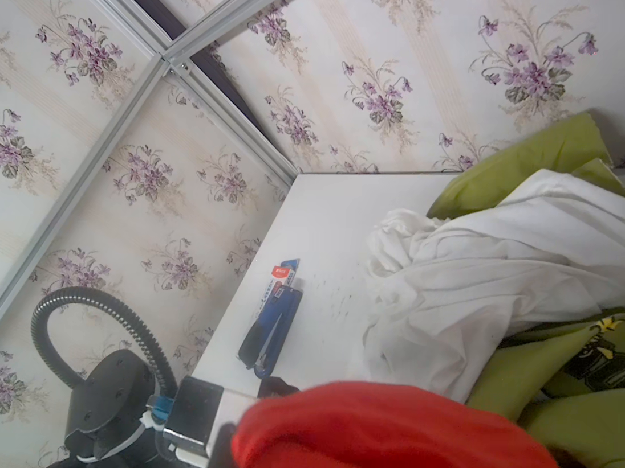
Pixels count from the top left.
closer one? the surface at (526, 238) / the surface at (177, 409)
surface at (177, 409)
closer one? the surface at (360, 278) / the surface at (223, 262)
surface at (360, 278)
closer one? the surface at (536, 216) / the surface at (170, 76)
surface at (536, 216)
